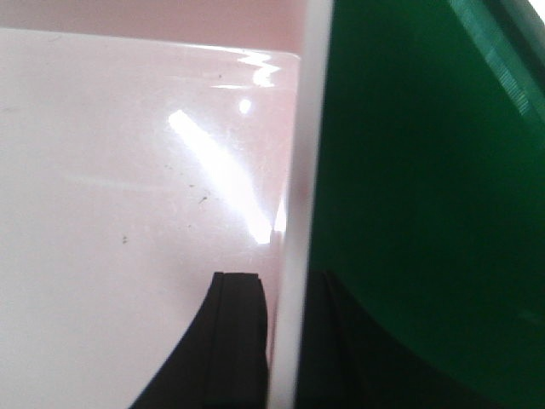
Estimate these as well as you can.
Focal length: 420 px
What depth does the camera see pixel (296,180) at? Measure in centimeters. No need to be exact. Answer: 20
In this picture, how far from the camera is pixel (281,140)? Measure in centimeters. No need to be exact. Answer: 20
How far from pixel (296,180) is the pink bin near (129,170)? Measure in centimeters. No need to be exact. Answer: 8
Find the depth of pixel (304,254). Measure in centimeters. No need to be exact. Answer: 19
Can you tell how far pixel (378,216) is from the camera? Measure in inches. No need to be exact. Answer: 8
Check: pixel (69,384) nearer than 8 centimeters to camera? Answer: No
